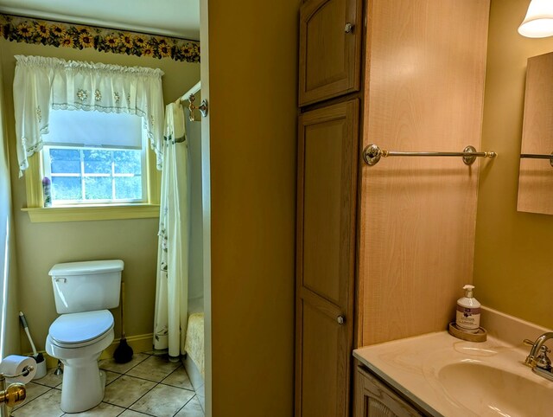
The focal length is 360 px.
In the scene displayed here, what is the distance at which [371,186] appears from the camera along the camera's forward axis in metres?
1.15

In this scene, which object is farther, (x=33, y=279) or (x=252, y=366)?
(x=33, y=279)

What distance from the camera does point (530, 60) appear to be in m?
1.15

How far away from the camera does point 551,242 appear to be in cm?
112

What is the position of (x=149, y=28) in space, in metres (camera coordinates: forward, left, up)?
(2.72, 0.96, 1.36)

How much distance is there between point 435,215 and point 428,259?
16 cm

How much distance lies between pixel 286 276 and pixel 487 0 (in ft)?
4.18

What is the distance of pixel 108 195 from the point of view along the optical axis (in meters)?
2.85

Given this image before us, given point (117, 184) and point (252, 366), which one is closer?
point (252, 366)

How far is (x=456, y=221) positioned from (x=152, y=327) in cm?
259

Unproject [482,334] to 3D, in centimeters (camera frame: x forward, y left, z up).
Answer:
(125, -72, -44)

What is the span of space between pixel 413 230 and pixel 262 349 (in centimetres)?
78

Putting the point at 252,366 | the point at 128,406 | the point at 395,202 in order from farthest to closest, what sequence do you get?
the point at 128,406 → the point at 252,366 → the point at 395,202

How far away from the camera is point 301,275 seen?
147cm

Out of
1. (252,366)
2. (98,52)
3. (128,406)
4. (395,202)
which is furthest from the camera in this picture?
(98,52)

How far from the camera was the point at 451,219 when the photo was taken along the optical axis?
51.6 inches

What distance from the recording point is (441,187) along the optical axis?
1272mm

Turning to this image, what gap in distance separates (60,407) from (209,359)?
150cm

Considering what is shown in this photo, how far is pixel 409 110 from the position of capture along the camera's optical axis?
1.19 metres

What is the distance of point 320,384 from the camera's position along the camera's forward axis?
4.45 feet

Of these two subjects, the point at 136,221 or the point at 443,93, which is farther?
the point at 136,221

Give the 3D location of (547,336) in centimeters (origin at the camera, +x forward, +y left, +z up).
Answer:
(101, -77, -36)

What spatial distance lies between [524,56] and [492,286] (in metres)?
0.80
